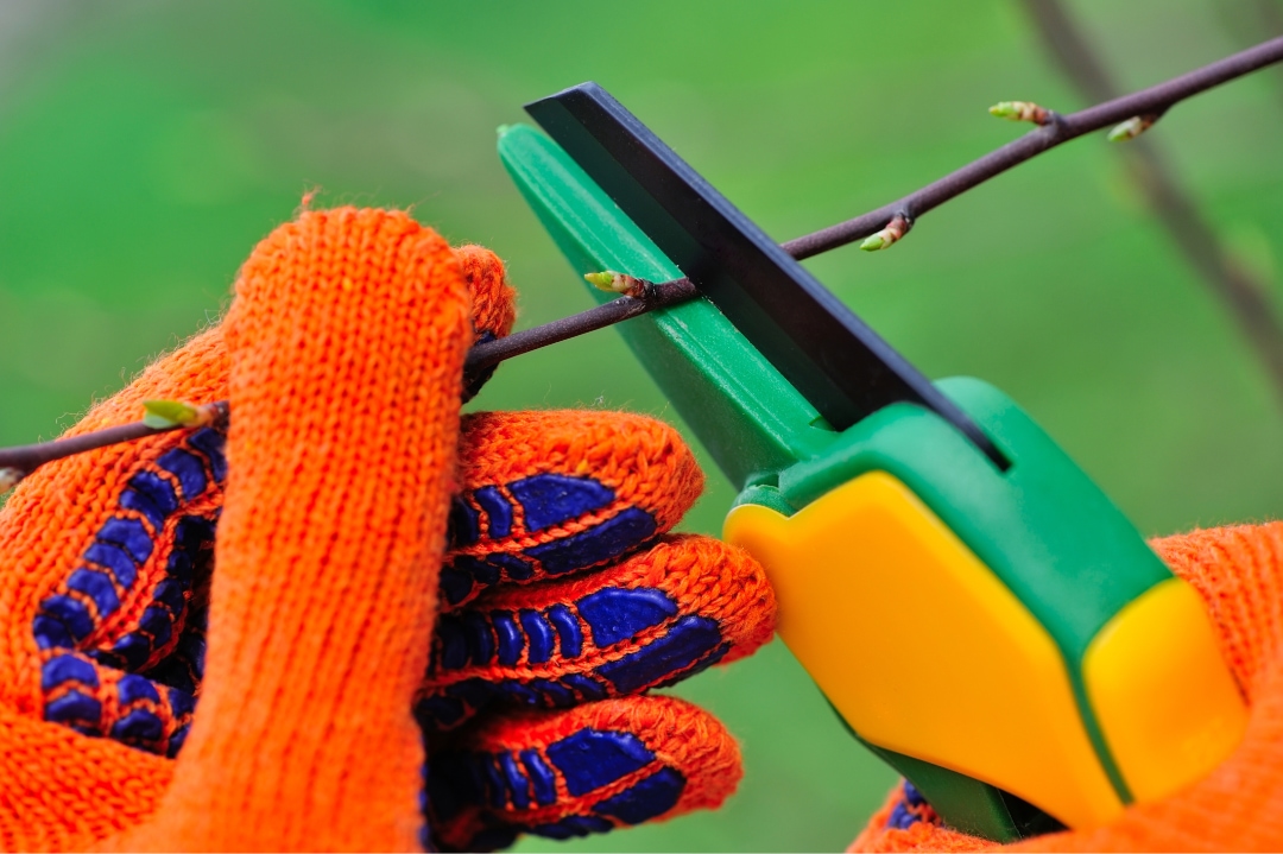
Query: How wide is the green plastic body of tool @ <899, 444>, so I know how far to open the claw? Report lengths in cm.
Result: Around 4.8 centimeters.
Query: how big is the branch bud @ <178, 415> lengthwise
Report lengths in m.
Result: Around 0.012 meters.
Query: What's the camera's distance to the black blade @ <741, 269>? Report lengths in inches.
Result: Around 9.6 inches.
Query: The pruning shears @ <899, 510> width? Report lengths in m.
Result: Around 0.049 meters.
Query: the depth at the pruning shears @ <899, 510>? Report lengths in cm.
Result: Around 22.1 centimeters.
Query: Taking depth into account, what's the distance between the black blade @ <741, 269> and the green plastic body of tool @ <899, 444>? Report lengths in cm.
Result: Around 4.3 centimeters.
